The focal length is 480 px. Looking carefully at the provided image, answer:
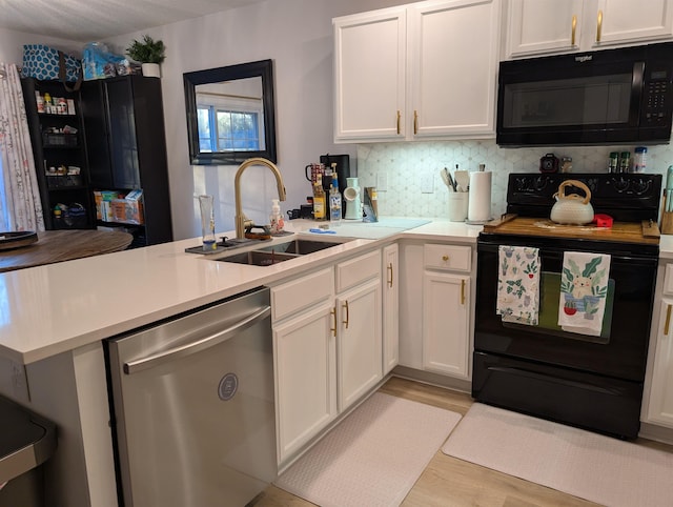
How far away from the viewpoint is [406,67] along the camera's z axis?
2.74 m

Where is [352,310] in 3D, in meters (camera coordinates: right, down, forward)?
(0.08, 0.27, 2.30)

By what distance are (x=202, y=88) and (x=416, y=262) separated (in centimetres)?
252

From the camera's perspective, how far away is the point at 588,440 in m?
2.25

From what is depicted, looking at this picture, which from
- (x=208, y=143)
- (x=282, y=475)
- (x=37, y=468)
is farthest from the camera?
(x=208, y=143)

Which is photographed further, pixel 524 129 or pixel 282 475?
pixel 524 129

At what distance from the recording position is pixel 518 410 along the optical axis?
2475 mm

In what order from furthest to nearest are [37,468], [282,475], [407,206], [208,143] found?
[208,143]
[407,206]
[282,475]
[37,468]

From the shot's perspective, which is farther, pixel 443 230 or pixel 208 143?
pixel 208 143

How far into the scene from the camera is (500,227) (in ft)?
7.95

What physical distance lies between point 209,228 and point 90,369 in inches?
39.3

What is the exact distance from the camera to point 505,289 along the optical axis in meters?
2.37

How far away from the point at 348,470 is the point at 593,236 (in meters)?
1.51

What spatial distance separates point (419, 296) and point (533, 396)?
30.1 inches

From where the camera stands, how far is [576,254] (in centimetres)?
217

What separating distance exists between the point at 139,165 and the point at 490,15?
3129mm

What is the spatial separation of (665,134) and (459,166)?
1093mm

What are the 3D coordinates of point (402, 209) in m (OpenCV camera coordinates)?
(0.45, -0.30, 3.26)

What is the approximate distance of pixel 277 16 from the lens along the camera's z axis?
3.56 metres

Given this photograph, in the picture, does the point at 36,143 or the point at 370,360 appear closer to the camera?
the point at 370,360

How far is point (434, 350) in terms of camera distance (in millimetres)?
2695

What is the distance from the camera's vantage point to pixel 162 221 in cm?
445

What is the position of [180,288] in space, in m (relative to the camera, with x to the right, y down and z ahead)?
(-0.49, 0.11, 1.51)
